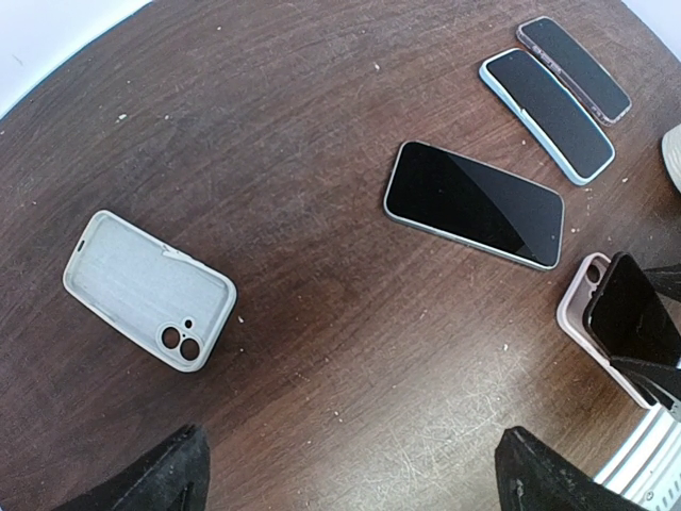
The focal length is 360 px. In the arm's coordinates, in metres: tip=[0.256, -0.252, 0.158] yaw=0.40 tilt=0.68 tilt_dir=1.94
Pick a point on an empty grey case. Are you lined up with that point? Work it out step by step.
Empty grey case: pixel (149, 291)
Spot straight below the gripper: (348, 398)
Gap right in the image ≈ -0.152 m
Gap up in the image ≈ 0.072 m
Image right, in the arm's axes = (cos(yaw), sin(yaw)) = (cos(0.40), sin(0.40)) = (0.921, 0.389)
Image up, in the arm's axes = (-sin(yaw), cos(yaw)) = (-0.389, 0.921)
Move = gap right × image right + gap up × image up = -0.152 × (0.921, 0.389) + 0.072 × (-0.389, 0.921) = (-0.168, 0.007) m
Goal = tip + move = (0.256, -0.252) + (-0.168, 0.007) = (0.088, -0.245) m
Length of the move = √((-0.168)² + 0.007²) = 0.168 m
Lined up (within 0.02 m)? 0.168 ≥ 0.02, so no
